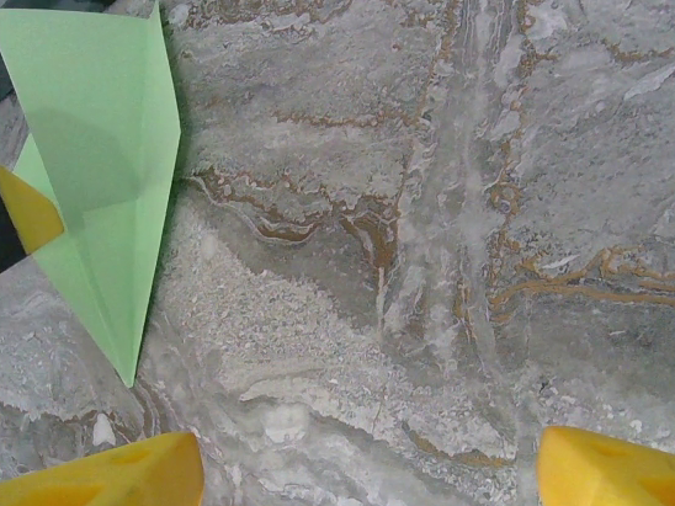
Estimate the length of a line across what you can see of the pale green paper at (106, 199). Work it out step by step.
Physical size ≈ 20.5 cm
Endpoints: (73, 12), (136, 366)
Size in the image = √((136 − 73)² + (366 − 12)²) = 360 px
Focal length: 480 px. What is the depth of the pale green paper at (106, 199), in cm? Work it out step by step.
Depth = focal length × physical size ÷ size in the image = 480 × 20.5 ÷ 360 = 27.3 cm
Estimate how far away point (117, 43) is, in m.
0.273
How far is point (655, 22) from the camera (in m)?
0.140
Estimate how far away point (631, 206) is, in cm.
14.0
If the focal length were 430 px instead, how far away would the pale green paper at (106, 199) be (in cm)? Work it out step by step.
Depth = focal length × physical size ÷ size in the image = 430 × 20.5 ÷ 360 = 24.5 cm
